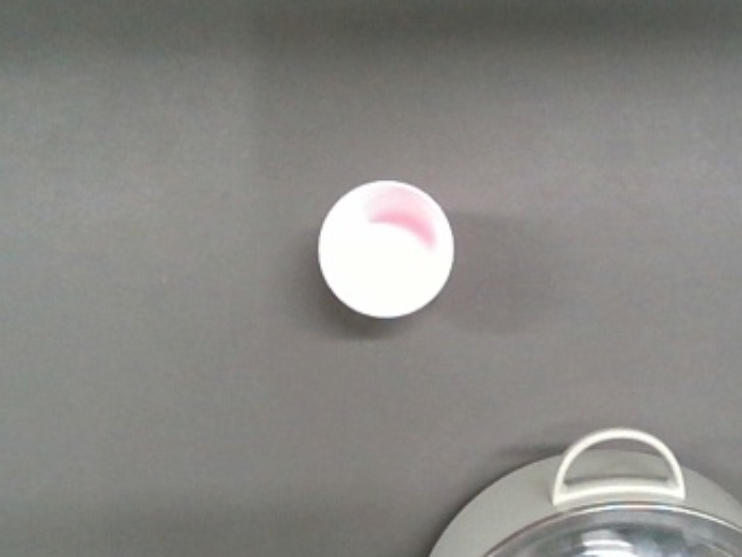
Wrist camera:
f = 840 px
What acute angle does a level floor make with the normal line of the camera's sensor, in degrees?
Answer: 84 deg
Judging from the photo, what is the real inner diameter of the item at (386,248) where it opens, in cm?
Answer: 7.0 centimetres
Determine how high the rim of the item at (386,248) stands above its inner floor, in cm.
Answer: 6.6 centimetres
